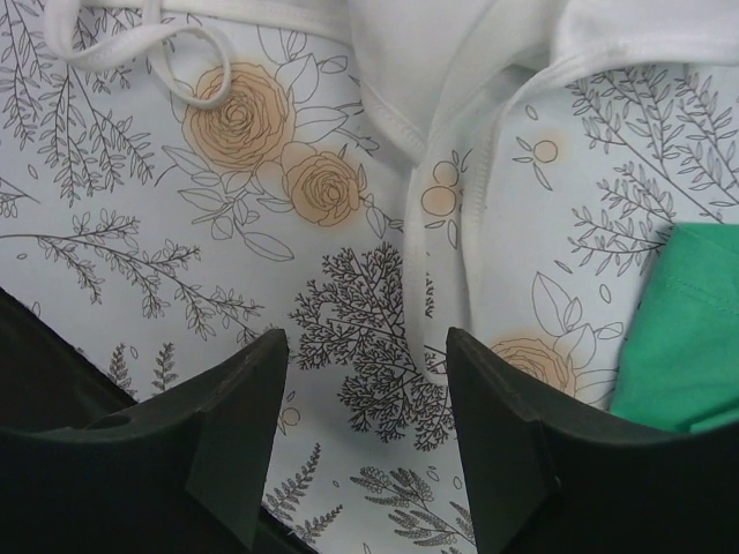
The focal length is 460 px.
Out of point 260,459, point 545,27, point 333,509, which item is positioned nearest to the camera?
point 260,459

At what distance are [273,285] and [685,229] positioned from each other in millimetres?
149

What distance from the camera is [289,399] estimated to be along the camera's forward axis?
0.591ft

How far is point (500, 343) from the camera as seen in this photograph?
173mm

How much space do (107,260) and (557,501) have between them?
0.579 feet

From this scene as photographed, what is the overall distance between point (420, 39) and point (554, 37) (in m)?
0.042

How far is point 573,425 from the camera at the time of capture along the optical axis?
0.235ft

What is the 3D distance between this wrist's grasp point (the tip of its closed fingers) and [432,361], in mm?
38

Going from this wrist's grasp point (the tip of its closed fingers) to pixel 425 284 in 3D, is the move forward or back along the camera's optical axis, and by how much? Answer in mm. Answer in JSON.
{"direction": "forward", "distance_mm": 22}

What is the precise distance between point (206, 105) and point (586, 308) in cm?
15.9

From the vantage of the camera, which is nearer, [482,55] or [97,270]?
[482,55]

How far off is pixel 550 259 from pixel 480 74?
0.070 metres

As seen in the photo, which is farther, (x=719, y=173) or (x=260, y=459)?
(x=719, y=173)

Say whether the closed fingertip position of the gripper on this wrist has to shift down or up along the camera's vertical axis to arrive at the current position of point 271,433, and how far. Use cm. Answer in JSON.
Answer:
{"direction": "down", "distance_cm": 2.3}

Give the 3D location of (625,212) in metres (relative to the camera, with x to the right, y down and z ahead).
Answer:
(0.093, -0.025, 0.164)

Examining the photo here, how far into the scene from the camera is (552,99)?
16.0 centimetres

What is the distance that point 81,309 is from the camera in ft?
0.590

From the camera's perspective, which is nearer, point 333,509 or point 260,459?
point 260,459

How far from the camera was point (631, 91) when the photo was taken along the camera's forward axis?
0.159 m

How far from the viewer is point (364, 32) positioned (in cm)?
13.5

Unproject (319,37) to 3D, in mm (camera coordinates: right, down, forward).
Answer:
(-18, -88, 162)

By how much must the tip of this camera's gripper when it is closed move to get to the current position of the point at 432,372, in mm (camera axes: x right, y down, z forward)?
(26, 16, 26)

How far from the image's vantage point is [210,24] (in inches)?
6.44

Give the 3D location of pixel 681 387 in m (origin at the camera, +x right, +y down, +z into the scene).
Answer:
(0.112, 0.038, 0.162)

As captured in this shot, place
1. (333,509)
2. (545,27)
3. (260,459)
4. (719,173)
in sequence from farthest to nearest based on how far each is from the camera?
(333,509) > (719,173) > (545,27) > (260,459)

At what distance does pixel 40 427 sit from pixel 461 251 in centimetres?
18.8

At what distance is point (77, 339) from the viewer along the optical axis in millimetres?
181
